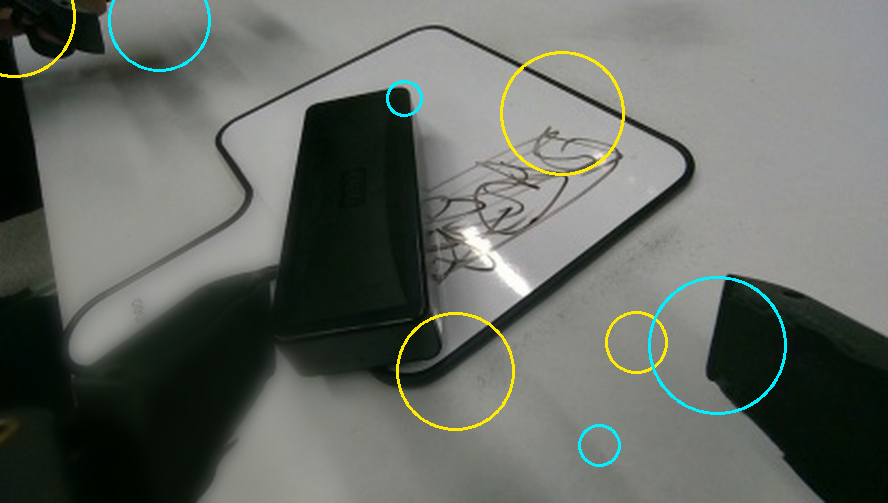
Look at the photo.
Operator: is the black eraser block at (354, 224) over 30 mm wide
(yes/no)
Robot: yes
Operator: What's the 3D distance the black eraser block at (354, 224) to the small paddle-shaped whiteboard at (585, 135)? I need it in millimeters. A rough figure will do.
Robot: around 120 mm
